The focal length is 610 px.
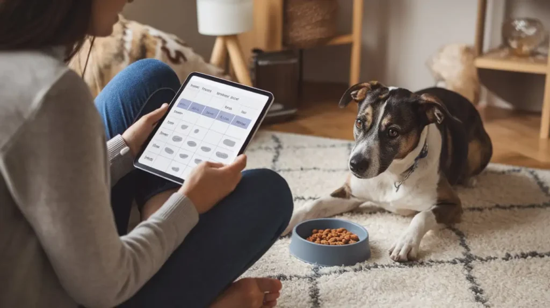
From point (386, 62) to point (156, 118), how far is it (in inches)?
102

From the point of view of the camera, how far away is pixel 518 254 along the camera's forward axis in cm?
178

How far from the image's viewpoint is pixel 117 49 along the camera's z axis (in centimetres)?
263

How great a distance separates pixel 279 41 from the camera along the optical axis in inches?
126

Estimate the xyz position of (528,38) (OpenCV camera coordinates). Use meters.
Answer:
(1.27, -0.58, 3.07)

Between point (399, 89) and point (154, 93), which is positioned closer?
point (154, 93)

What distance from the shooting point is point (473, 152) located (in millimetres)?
2350

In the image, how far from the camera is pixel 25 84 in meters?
0.76

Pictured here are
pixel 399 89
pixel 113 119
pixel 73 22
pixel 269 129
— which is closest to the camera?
pixel 73 22

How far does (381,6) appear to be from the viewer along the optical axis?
143 inches

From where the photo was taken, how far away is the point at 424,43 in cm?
356

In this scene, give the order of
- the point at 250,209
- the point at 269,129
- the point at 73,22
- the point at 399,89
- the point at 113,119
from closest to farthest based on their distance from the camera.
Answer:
the point at 73,22, the point at 250,209, the point at 113,119, the point at 399,89, the point at 269,129

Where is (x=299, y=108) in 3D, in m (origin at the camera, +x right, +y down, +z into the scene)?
(0.14, -0.26, 3.47)

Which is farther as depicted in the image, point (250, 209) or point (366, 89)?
point (366, 89)

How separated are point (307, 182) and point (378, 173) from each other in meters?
0.51

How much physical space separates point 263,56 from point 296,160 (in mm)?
828

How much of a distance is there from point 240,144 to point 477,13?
2.43 m

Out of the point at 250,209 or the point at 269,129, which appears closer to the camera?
the point at 250,209

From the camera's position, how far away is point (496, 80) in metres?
3.44

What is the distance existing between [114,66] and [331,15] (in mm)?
1289

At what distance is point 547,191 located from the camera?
2268 mm

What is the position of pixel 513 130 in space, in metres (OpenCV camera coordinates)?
(1.20, -0.12, 3.07)

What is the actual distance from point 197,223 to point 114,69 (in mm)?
1712
